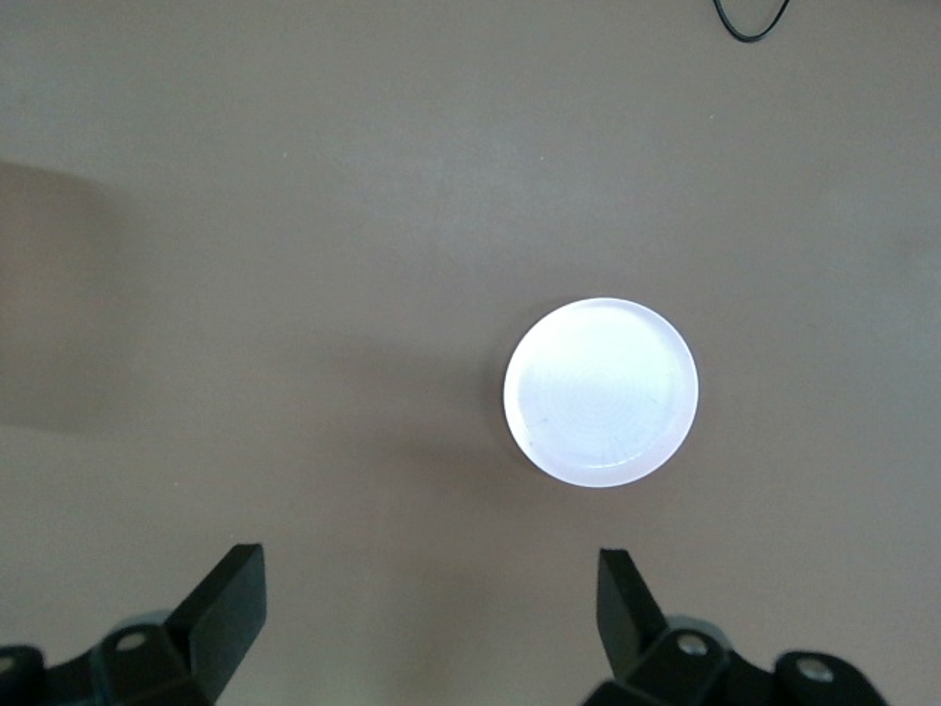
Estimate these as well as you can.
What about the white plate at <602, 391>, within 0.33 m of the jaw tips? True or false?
False.
